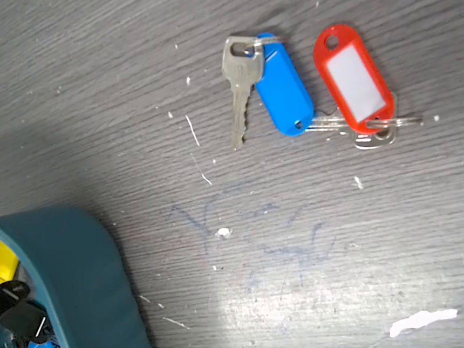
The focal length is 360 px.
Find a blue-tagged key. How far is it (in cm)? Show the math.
Location: (281, 88)
Opposite edges: (261, 100), (301, 80)
Size in the image = √((301 - 261)² + (100 - 80)²) = 45 px
Real size ≈ 2.1 cm
Depth = focal length × real size / size in the image = 360 × 2.1 / 45 = 16.8 cm
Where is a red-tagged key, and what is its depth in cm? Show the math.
Location: (354, 79)
Opposite edges: (325, 29), (375, 118)
Size in the image = √((375 - 325)² + (118 - 29)²) = 102 px
Real size ≈ 4.5 cm
Depth = focal length × real size / size in the image = 360 × 4.5 / 102 = 15.9 cm
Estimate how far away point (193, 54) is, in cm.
19.5
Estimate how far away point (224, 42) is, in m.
0.188
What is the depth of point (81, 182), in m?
0.248
